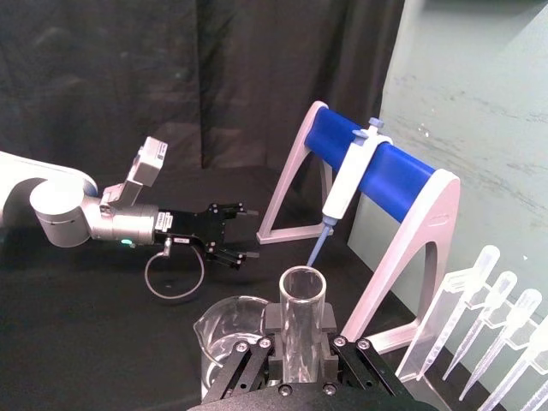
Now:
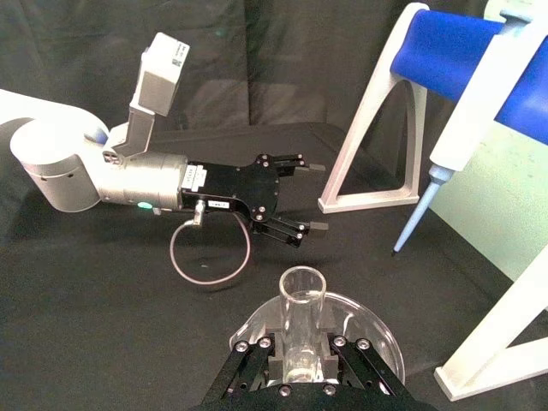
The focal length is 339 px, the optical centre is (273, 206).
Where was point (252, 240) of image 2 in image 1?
[205, 265]
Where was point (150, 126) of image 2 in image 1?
[138, 191]
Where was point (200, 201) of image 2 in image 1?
[168, 238]
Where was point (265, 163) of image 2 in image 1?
[215, 210]
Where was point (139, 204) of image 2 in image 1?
[122, 241]
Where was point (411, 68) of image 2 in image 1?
[315, 146]
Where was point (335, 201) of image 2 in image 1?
[269, 234]
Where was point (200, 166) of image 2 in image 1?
[168, 213]
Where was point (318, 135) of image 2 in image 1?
[259, 178]
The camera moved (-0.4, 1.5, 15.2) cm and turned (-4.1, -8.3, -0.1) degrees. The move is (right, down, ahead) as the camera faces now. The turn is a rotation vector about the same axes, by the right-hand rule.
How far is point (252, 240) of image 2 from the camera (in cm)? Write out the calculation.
Match in image 1: (205, 265)
Lens distortion: small
With the camera's turn undone = (205, 265) rotated by (4.1, 8.3, 0.1) degrees = (255, 239)
Disparity in x = 255 - 252 = 3 px, too small to triangulate
Depth by eye ~ 44.2 cm
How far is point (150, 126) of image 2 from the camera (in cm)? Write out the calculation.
Match in image 1: (138, 191)
Lens distortion: small
With the camera's turn undone = (138, 191) rotated by (4.1, 8.3, 0.1) degrees = (192, 168)
Disparity in x = 192 - 150 = 42 px
Pixels from centre = 192 - 273 = -81 px
Depth = (focal length * move right - pixels from centre * move ahead) / disparity = (339 * (-0.4) - (-81) * 15.2) / 42 = (-135.6 - (-1231.2)) / 42 = 1095.6 / 42 = 26.1 cm
